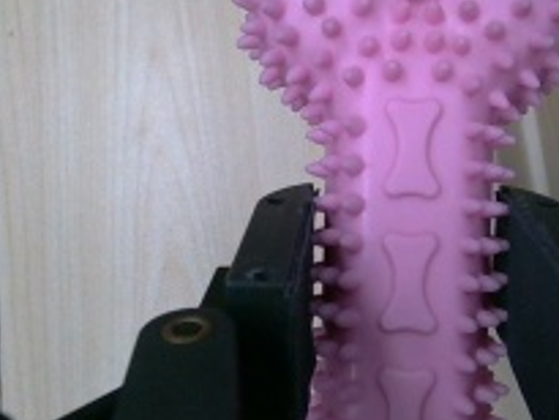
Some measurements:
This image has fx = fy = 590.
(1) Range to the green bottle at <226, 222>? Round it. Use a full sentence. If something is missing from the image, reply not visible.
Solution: not visible
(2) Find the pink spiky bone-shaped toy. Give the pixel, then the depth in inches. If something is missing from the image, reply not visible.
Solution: <404, 148>, 3in
